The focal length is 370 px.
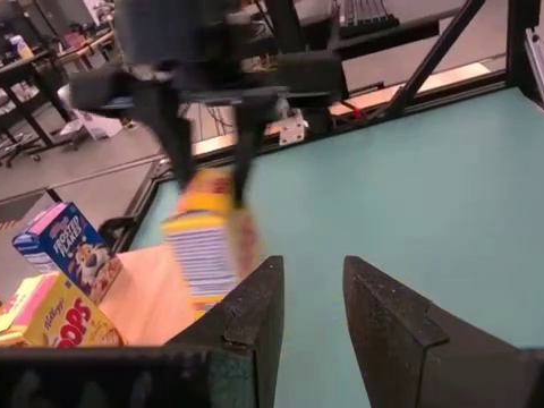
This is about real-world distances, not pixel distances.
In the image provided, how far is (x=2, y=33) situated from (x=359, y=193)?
182.15 inches

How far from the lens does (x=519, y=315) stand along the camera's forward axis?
1.113ft

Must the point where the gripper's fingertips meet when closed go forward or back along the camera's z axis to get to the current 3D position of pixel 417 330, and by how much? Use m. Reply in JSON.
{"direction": "back", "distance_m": 0.046}

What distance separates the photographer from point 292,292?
0.45 meters

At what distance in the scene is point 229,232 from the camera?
0.734 ft

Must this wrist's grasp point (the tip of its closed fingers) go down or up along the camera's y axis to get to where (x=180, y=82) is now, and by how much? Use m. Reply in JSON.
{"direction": "up", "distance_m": 0.102}

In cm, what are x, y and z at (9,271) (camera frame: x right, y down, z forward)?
(-175.4, 45.1, 247.2)

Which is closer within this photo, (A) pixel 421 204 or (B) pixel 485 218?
(B) pixel 485 218

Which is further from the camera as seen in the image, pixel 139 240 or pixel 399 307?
pixel 139 240

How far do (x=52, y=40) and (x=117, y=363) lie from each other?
5.29m

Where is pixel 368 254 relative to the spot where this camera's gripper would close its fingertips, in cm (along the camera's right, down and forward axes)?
(11.0, 4.3, 35.1)

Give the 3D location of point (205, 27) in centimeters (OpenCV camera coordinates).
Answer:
(-3.4, -9.1, 19.0)

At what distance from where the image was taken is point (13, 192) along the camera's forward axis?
365.7cm

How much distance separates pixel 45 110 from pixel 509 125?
5803 mm

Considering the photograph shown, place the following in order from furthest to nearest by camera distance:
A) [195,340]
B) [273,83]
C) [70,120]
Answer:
[70,120]
[273,83]
[195,340]

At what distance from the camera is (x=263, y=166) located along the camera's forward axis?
2.363 ft

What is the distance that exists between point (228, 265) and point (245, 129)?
3.59 inches

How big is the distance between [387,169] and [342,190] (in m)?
0.08

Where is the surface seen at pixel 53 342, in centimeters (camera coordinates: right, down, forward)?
(-19.0, 12.1, 32.0)

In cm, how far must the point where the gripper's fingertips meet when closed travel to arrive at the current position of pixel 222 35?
14.7

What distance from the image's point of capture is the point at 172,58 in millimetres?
197

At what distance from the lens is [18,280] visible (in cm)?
234.1

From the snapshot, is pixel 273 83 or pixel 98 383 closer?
pixel 98 383

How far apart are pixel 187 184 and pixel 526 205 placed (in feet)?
1.34

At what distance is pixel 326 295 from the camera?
432 millimetres

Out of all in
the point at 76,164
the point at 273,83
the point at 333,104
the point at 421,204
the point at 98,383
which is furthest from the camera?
the point at 76,164

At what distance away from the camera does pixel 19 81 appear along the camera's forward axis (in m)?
3.88
